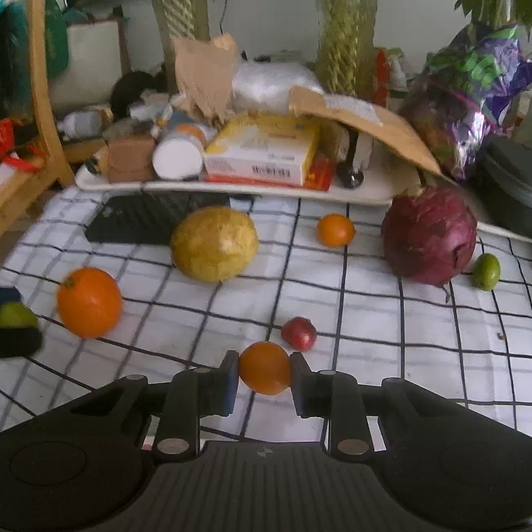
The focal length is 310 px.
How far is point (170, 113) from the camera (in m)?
0.284
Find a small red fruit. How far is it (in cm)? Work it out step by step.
Pixel: (298, 333)
Opposite edges: (288, 321), (312, 345)
Apparent size = sqrt((312 - 288)**2 + (345 - 321)**2) = 34 px
Physical size ~ 2.1 cm
Distance from the camera = focal length * physical size / apparent size = 310 * 2.1 / 34 = 19.1 cm
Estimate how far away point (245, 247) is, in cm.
21.1
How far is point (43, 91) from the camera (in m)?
0.478
